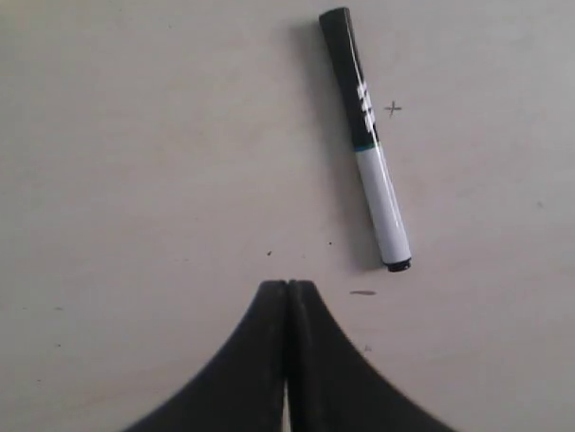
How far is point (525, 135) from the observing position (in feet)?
0.88

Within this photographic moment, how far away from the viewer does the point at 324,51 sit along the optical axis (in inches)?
9.91

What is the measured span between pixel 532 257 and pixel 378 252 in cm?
9.2

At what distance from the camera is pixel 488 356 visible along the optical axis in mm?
280

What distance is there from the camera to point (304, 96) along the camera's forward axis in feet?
0.83

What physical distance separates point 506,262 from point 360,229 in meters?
0.09

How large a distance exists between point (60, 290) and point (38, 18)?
0.459 ft

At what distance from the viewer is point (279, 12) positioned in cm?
24.7

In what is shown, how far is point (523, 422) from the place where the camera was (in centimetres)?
28.7

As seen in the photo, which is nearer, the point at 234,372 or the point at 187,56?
the point at 234,372

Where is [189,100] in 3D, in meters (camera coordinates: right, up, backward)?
(-0.052, 0.062, -0.246)

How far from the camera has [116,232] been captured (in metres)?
0.25

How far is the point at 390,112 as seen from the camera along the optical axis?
10.18 inches

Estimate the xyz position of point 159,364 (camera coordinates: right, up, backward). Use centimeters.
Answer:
(-6.9, -8.0, -25.9)

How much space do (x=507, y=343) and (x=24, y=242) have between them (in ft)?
0.90

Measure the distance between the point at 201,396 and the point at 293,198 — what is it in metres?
0.19

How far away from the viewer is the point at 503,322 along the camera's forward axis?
10.96 inches

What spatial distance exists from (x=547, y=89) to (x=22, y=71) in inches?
11.27

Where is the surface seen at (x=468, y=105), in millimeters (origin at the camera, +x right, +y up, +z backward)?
(102, 62, -264)

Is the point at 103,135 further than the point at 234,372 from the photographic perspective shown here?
Yes
